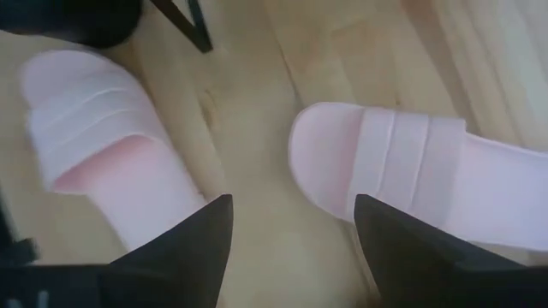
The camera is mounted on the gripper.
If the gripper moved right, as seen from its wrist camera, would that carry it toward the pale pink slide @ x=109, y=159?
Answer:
no
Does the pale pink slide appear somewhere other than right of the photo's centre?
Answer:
yes
